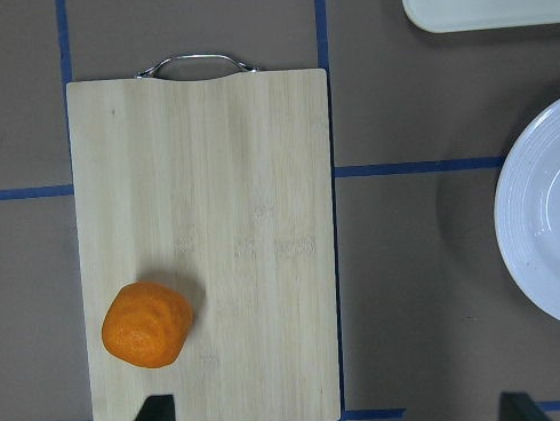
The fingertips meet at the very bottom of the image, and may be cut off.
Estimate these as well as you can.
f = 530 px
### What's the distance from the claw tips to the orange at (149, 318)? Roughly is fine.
about 307 mm

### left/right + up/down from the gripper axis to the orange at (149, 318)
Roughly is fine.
132 mm left, then 57 mm down

